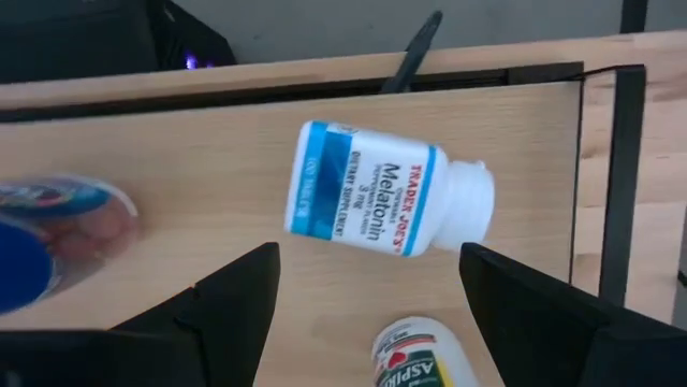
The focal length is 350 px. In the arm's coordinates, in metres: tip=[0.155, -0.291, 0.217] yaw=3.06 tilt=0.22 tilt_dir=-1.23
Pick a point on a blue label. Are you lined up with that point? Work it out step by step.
Blue label: at (388, 202)
Where the gripper would land: (374, 228)
Gap right in the picture ≈ 0.005 m
Gap up in the picture ≈ 0.010 m
Picture right, in the arm's axes = (cos(yaw), sin(yaw)) = (cos(3.06), sin(3.06)) = (-0.997, 0.082)
Picture up, in the arm's axes = (-sin(yaw), cos(yaw)) = (-0.082, -0.997)
Move = gap right * picture right + gap up * picture up = 0.005 * (-0.997, 0.082) + 0.010 * (-0.082, -0.997) = (-0.006, -0.010) m
Target = tip + move = (0.155, -0.291) + (-0.006, -0.010) = (0.149, -0.301) m
Distance to move = sqrt((-0.006)^2 + (-0.010)^2) = 0.012 m
Lined up (within 0.02 m)? 0.012 < 0.02, so yes
